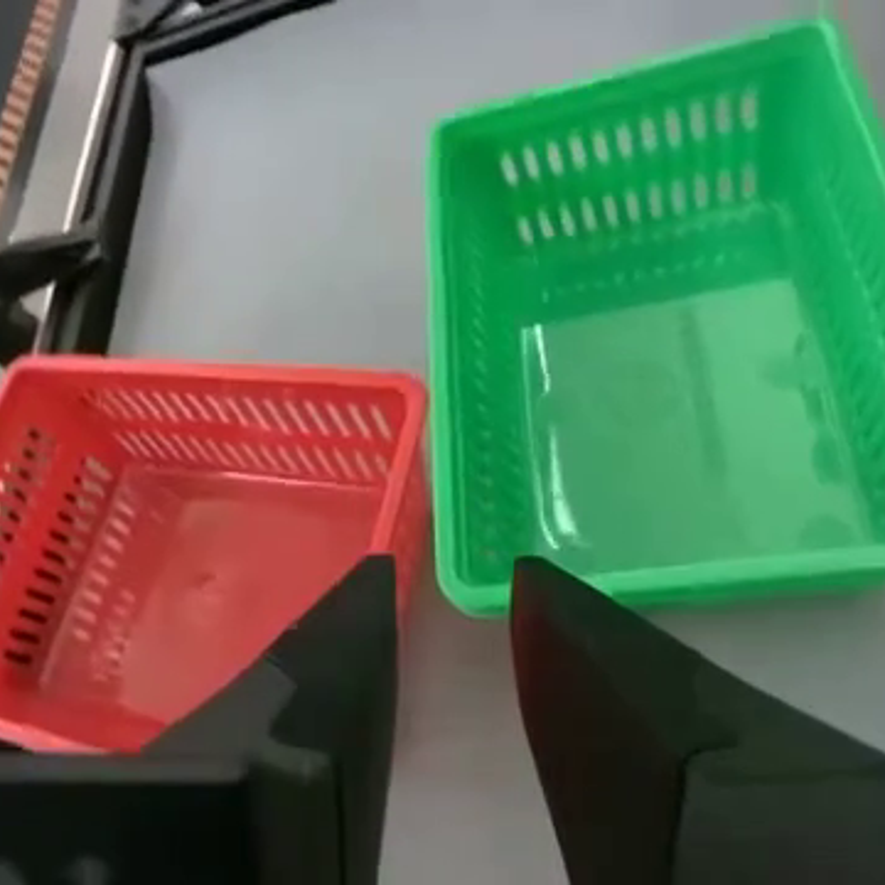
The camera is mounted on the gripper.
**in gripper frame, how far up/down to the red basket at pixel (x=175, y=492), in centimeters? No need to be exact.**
Move the gripper 6cm down.

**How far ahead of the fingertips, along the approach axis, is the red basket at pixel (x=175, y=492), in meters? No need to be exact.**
Roughly 0.17m ahead of the tips.

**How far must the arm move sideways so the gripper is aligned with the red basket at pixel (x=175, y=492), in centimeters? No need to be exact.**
Just about 9cm left.

